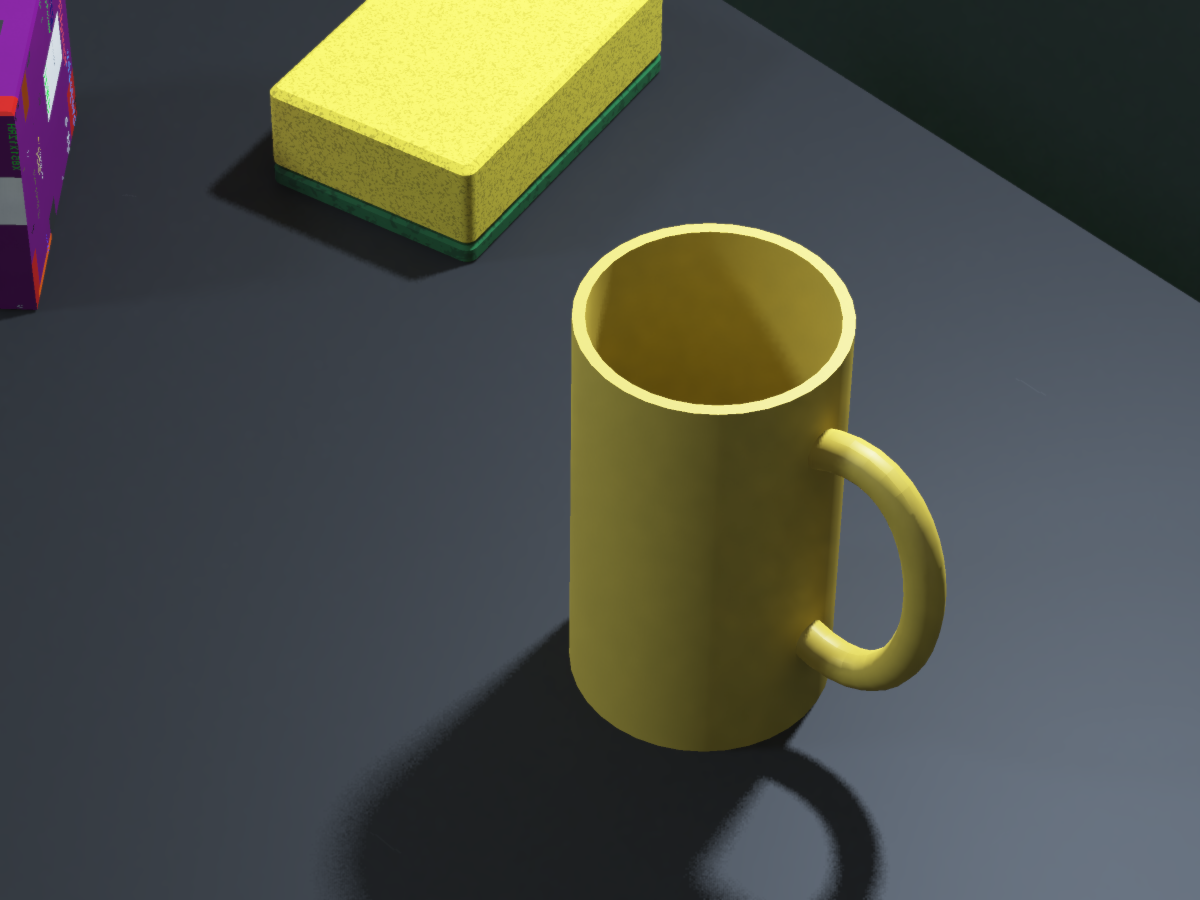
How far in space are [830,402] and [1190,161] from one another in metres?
0.531

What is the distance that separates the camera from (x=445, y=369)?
1081 millimetres

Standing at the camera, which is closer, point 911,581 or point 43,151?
point 911,581

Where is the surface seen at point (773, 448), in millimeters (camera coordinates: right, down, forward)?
(40, 0, 916)

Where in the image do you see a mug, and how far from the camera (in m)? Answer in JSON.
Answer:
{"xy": [724, 491], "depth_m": 0.922}

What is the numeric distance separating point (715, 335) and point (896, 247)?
6.27 inches

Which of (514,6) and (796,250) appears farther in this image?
(514,6)

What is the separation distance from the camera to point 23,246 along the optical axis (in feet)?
3.542

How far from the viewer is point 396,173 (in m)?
1.104

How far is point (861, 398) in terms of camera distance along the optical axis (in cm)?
107.5

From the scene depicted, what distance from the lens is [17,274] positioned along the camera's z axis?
3.565ft

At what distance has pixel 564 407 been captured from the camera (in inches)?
42.18

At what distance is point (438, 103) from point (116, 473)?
0.143m

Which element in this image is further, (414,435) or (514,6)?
(514,6)

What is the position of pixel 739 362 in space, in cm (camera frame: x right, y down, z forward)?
(3.4, -2.1, 97.7)

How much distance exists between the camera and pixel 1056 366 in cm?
108.5

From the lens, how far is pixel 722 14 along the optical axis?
1194 millimetres

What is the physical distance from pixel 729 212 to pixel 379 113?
103mm
